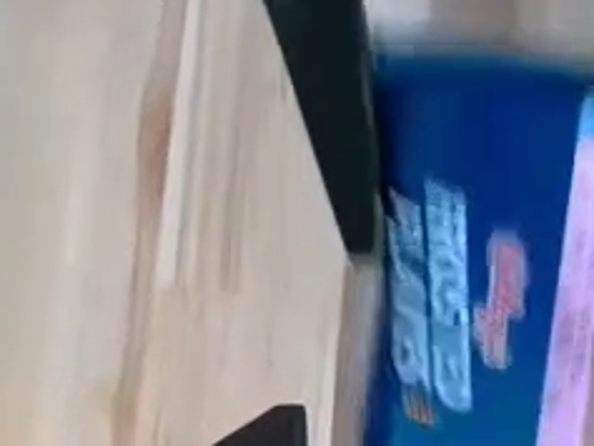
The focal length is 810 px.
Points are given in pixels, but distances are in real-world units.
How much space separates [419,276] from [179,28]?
33.4 centimetres

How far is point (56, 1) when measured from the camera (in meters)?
0.437

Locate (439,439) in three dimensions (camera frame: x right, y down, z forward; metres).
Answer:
(0.021, 0.032, 0.118)

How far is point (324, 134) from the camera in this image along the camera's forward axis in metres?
0.109

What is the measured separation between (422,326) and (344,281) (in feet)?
0.869

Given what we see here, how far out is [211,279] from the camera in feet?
1.276

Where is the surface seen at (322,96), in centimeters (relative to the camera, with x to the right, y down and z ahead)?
(0.4, -1.6, 10.6)

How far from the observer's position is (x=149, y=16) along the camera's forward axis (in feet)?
1.401

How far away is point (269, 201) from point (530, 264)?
288mm

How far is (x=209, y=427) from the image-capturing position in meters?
0.372

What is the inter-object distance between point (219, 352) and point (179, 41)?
154 millimetres

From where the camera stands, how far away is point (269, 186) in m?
0.396

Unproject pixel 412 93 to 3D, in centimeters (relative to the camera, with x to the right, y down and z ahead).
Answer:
(1.6, -1.7, 10.9)

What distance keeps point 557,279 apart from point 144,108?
0.330 m

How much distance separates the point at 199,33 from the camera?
0.421 meters

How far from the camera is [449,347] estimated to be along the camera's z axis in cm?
11.4

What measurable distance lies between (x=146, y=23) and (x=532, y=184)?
347 mm

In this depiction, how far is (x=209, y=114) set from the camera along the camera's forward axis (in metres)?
0.409
